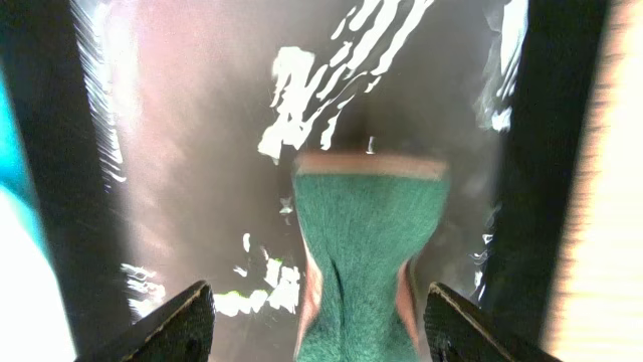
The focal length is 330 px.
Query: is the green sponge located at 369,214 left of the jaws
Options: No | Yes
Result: No
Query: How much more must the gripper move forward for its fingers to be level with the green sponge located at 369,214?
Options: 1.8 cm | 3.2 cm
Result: 3.2 cm
